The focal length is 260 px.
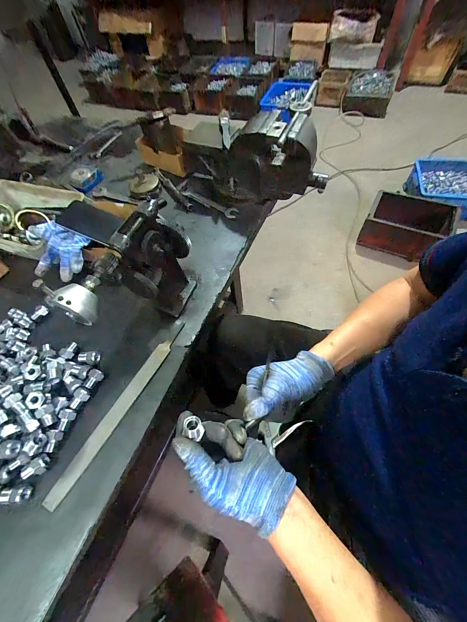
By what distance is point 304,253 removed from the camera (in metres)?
1.314

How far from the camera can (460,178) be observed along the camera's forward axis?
138.6 centimetres

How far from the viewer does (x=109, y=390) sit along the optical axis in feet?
1.343

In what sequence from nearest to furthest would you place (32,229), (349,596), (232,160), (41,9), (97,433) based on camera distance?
1. (349,596)
2. (97,433)
3. (32,229)
4. (232,160)
5. (41,9)

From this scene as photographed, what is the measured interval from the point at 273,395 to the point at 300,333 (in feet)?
0.961

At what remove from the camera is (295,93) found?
2071 mm

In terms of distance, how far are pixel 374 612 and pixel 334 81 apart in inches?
112.02

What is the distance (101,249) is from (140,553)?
0.833 meters

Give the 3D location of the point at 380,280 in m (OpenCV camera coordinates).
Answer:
(0.742, -0.155, 1.290)

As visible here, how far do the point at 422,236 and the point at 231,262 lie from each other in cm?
113.5

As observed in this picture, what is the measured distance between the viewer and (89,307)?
289mm

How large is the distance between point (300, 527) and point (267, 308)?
97.4cm

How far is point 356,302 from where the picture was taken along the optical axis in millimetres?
1126

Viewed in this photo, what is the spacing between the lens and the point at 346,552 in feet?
0.779

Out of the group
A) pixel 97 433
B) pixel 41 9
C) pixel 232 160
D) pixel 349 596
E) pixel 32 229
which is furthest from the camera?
pixel 41 9

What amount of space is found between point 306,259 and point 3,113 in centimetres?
119.3

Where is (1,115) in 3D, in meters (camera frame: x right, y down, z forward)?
(-0.617, -0.522, 0.685)

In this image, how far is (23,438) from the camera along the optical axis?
0.359 m

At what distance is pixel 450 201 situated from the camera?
1289 mm

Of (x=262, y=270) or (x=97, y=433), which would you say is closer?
(x=97, y=433)

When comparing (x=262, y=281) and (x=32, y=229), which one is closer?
(x=32, y=229)

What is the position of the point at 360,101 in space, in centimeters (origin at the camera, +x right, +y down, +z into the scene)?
(96.1, -158.7, 194.8)

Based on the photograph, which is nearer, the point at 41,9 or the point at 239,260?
the point at 239,260
